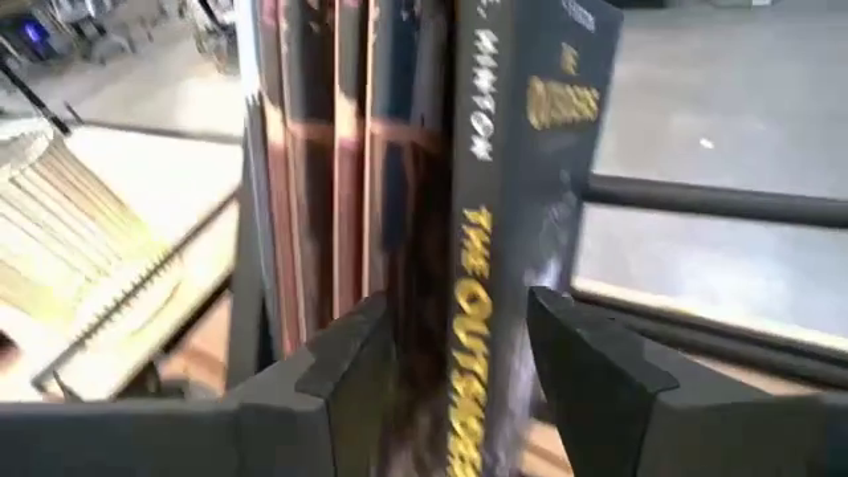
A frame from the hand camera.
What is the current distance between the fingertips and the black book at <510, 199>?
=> 0.031m in a straight line.
